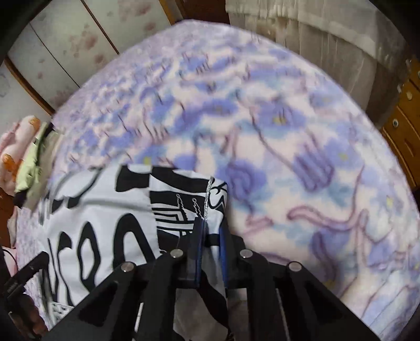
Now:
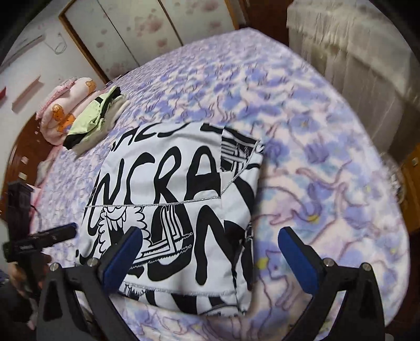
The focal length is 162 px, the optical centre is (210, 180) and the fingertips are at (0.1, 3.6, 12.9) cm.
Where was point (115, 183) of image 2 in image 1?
[52, 272]
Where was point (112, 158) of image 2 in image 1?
[42, 236]
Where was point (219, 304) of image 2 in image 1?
out of view
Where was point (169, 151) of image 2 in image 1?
[83, 230]
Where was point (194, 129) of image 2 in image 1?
[107, 187]
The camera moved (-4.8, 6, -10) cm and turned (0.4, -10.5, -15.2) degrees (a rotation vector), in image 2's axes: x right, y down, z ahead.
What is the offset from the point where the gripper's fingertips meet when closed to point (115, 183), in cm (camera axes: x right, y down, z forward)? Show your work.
In image 1: (52, 272)
Lens distortion: too large to triangulate
Estimated depth: about 24.5 cm
Right of the camera: about -16.5 cm
Down from the camera: about 0.5 cm
Offset = (right, down, depth) - fingertips = (-16.5, 0.5, 24.5) - (0.1, 3.6, 12.9) = (-16.6, -3.1, 11.6) cm
Between the fingers? no
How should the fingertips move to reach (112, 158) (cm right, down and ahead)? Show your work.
In image 1: (42, 236)
Lens distortion: too large to triangulate
Estimated depth: about 27.6 cm
Right of the camera: about -19.4 cm
Down from the camera: about -4.4 cm
Offset = (right, down, depth) - fingertips = (-19.4, -4.4, 27.6) - (0.1, 3.6, 12.9) = (-19.5, -8.0, 14.7) cm
Between the fingers? no
